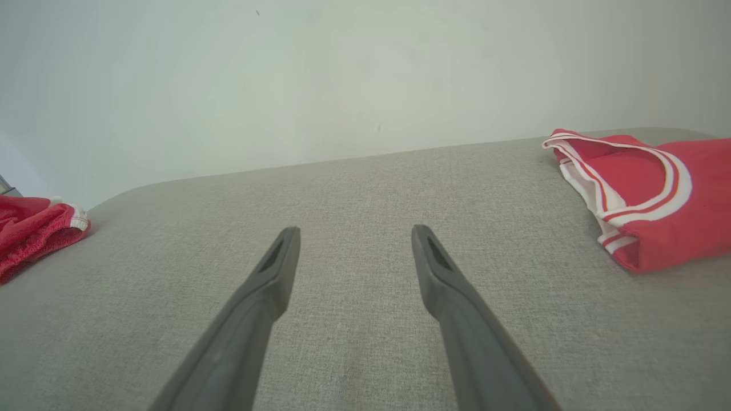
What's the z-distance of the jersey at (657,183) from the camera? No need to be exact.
Close to 20 cm.
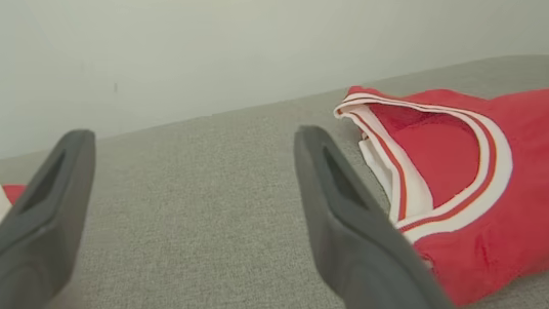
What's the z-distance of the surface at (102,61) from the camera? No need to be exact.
Close to 59 cm.
